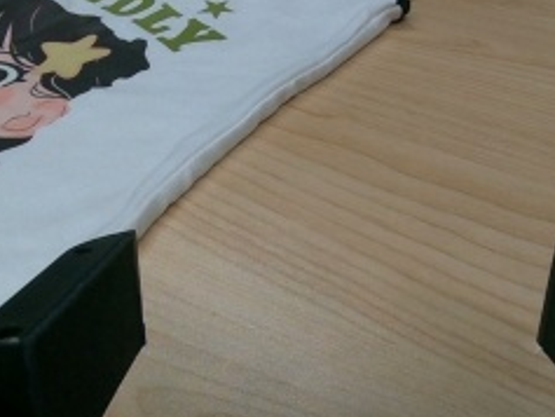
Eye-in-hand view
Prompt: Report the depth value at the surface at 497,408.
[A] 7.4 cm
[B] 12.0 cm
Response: B

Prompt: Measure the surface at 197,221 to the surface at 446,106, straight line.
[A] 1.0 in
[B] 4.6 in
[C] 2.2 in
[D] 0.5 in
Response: B

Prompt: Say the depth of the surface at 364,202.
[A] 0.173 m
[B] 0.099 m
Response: A

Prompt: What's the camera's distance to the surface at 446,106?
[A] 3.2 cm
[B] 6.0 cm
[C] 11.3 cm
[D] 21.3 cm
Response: D

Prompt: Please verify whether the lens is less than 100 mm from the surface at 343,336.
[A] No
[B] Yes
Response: A

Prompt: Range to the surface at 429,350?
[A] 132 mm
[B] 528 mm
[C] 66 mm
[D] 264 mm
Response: A

